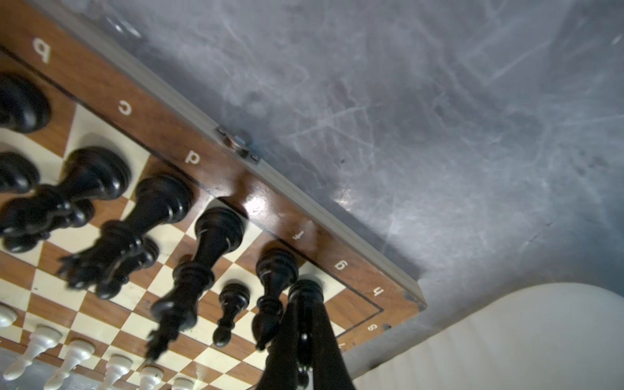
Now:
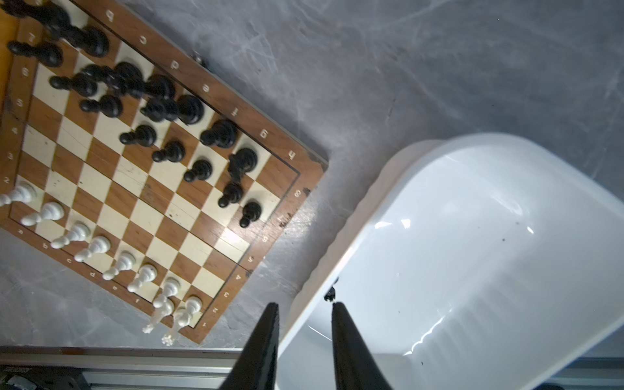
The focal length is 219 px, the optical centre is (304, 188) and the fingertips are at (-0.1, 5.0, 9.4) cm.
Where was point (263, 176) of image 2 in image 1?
[327, 308]
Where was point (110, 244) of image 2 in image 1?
[94, 347]
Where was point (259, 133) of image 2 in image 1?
[333, 263]
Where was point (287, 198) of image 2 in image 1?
[355, 330]
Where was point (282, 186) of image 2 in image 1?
[353, 319]
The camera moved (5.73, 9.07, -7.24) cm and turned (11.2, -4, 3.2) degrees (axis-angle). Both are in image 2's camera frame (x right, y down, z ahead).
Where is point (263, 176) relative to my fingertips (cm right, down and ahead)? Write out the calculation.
Match in image 1: (327, 308)
Lens distortion: small
Without the rotation = (327, 308) rotated by (-11.2, 4, -3.2) degrees = (356, 371)
Shift in y = 371 − 176 = 195 px
Pixels from centre = 371 − 188 = 183 px
Depth = (focal length × move down − pixels from centre × move ahead) ÷ shift = (219 × 9.07 − 183 × (-7.24)) ÷ 195 = (1986.33 − (-1324.92)) ÷ 195 = 3311.25 ÷ 195 = 17.0 cm
Right of the camera = (x − centre x) × depth ÷ focal length = (263 − 304) × 17.0 ÷ 219 = -3.2 cm
Down from the camera = (y − centre y) × depth ÷ focal length = (176 − 188) × 17.0 ÷ 219 = -0.9 cm
Offset = (right, down, depth) − fingertips = (-3.2, -0.9, 17.0) − (-0.1, 5.0, 9.4) = (-3.1, -5.9, 7.6) cm
If I closed now, would that point be between the fingertips? no
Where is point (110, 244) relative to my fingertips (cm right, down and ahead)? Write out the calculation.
Match in image 1: (94, 347)
Lens distortion: small
Without the rotation = (94, 347) rotated by (-11.2, 4, -3.2) degrees = (98, 423)
Shift in y = 423 − 244 = 179 px
Pixels from centre = 423 − 188 = 235 px
Depth = (focal length × move down − pixels from centre × move ahead) ÷ shift = (219 × 9.07 − 235 × (-7.24)) ÷ 179 = (1986.33 − (-1701.4)) ÷ 179 = 3687.73 ÷ 179 = 20.6 cm
Right of the camera ≈ -18.3 cm
Down from the camera ≈ 4.9 cm
Offset = (right, down, depth) − fingertips = (-18.3, 4.9, 20.6) − (-0.1, 5.0, 9.4) = (-18.2, -0.1, 11.2) cm
If I closed now, would that point be between the fingertips? no
